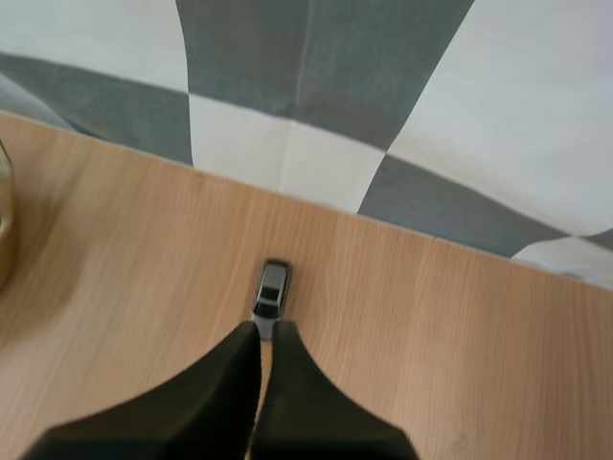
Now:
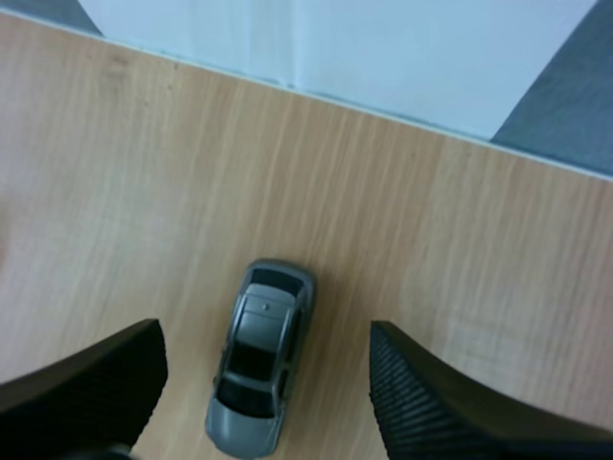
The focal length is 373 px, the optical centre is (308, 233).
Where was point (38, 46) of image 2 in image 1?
[162, 169]
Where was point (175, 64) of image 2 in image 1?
[226, 180]
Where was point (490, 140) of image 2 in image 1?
[356, 213]
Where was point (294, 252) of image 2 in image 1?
[280, 258]
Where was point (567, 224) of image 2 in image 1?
[386, 245]
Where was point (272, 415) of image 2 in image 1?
[277, 318]
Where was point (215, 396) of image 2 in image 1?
[252, 313]
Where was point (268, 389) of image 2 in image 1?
[276, 305]
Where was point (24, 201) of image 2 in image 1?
[152, 237]
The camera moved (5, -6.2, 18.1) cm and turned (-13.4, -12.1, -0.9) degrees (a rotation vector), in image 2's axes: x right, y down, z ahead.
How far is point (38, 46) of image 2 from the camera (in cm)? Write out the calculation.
In image 1: (162, 169)
Lens distortion: small
Corrected for the turn = (162, 169) rotated by (13.4, 12.1, 0.9) degrees = (242, 78)
Disparity in x = 242 - 38 = 204 px
Pixels from centre = 242 - 308 = -66 px
Depth = (focal length * move right - pixels from centre * move ahead) / disparity = (373 * 5 - (-66) * 18.1) / 204 = (1865 - (-1194.6)) / 204 = 3059.6 / 204 = 15.0 cm
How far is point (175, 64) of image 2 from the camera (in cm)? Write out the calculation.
In image 1: (226, 180)
Lens distortion: small
Corrected for the turn = (226, 180) rotated by (13.4, 12.1, 0.9) degrees = (305, 88)
Disparity in x = 305 - 175 = 130 px
Pixels from centre = 305 - 308 = -3 px
Depth = (focal length * move right - pixels from centre * move ahead) / disparity = (373 * 5 - (-3) * 18.1) / 130 = (1865 - (-54.3)) / 130 = 1919.3 / 130 = 14.8 cm
